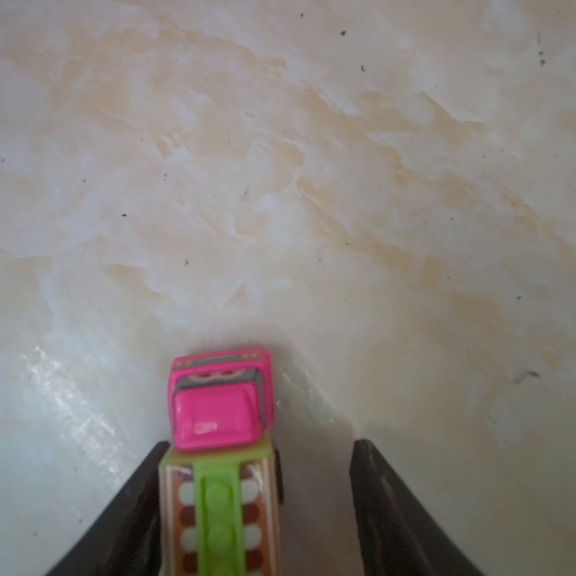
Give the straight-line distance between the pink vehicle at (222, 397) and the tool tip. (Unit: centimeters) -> 3.3
